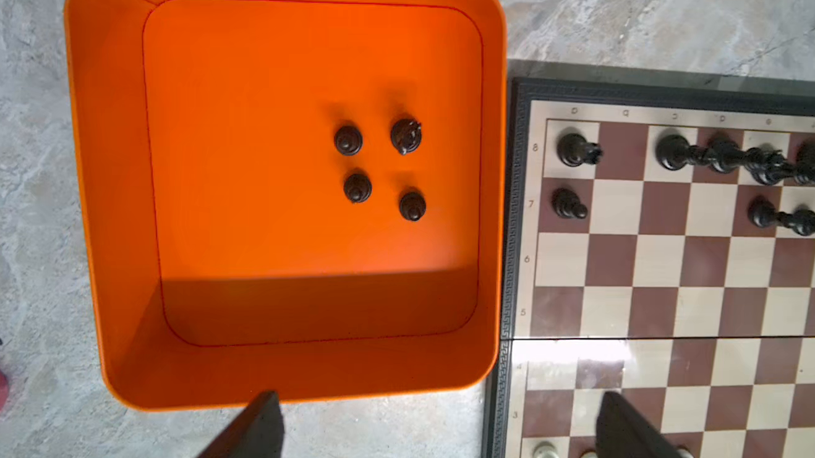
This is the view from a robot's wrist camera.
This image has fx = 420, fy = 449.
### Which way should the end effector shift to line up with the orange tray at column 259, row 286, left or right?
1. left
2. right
1

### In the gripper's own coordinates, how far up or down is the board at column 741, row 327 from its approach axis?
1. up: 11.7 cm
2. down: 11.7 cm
2

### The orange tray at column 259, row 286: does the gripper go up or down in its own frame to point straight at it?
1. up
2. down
2

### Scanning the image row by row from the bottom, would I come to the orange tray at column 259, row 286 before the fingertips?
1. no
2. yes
1

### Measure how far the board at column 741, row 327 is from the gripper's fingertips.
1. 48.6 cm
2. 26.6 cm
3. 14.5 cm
2

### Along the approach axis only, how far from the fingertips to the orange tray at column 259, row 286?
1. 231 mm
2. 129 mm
2

